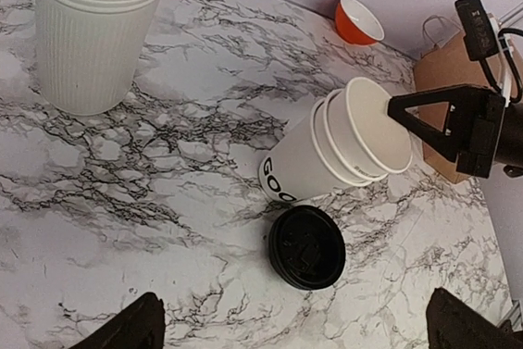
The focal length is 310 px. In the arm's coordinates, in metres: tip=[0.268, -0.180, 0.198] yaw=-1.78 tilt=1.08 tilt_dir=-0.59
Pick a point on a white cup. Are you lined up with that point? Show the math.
White cup: at (375, 134)
Where the gripper would land, going straight down: (167, 308)
Error right in the picture ~ 0.128 m
Error up in the picture ~ 0.147 m
Picture right, in the arm's axes = (cos(yaw), sin(yaw)) = (cos(-1.78), sin(-1.78)) = (-0.208, -0.978)
Picture up, in the arm's axes = (-sin(yaw), cos(yaw)) = (0.978, -0.208)
Move = error right * picture right + error up * picture up = 0.128 * (-0.208, -0.978) + 0.147 * (0.978, -0.208) = (0.117, -0.156) m
New position = tip + move = (0.268, -0.180) + (0.117, -0.156) = (0.385, -0.336) m
Length of the move = sqrt(0.117**2 + (-0.156)**2) = 0.195 m
Lined up (within 0.02 m)? 0.195 >= 0.02, so no
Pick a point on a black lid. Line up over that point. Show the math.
Black lid: at (307, 249)
Where the gripper would land, going straight down: (167, 308)
Error right in the picture ~ 0.137 m
Error up in the picture ~ 0.070 m
Picture right, in the arm's axes = (cos(yaw), sin(yaw)) = (cos(-1.78), sin(-1.78)) = (-0.208, -0.978)
Picture up, in the arm's axes = (-sin(yaw), cos(yaw)) = (0.978, -0.208)
Move = error right * picture right + error up * picture up = 0.137 * (-0.208, -0.978) + 0.070 * (0.978, -0.208) = (0.040, -0.149) m
New position = tip + move = (0.268, -0.180) + (0.040, -0.149) = (0.308, -0.329) m
Length of the move = sqrt(0.040**2 + (-0.149)**2) = 0.154 m
Lined up before moving (within 0.02 m)? 0.154 >= 0.02, so no
